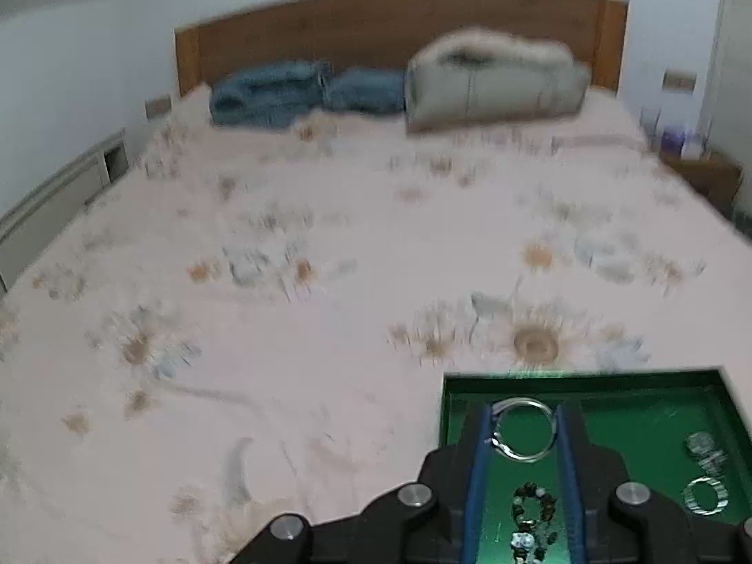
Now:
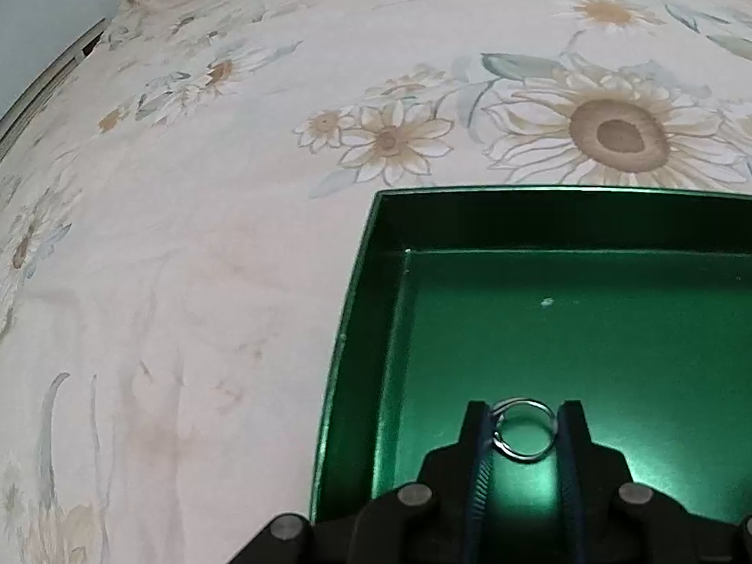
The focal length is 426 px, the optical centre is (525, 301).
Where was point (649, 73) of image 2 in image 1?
[554, 307]
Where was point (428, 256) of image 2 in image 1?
[459, 397]
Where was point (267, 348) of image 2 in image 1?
[397, 430]
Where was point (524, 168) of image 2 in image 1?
[494, 363]
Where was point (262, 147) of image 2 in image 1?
[363, 339]
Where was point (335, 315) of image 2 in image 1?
[425, 419]
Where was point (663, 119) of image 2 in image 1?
[556, 336]
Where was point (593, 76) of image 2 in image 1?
[525, 313]
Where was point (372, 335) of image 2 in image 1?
[445, 424]
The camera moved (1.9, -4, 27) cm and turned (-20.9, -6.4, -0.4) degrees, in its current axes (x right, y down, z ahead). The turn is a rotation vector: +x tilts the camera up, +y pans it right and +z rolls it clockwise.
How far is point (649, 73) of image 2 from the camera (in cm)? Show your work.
In image 1: (554, 307)
Lens distortion: too large to triangulate
Depth by eye ≈ 23.9 cm
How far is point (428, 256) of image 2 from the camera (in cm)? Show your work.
In image 1: (459, 397)
Lens distortion: small
Corrected for the turn = (459, 397) rotated by (20.9, 6.4, 0.4) degrees = (508, 239)
Disparity in x = 508 − 428 = 80 px
Pixels from centre = 508 − 525 = -17 px
Depth = (focal length × move right − pixels from centre × move ahead) ÷ disparity = (426 × 1.9 − (-17) × 27) ÷ 80 = (809.4 − (-459)) ÷ 80 = 1268.4 ÷ 80 = 15.9 cm
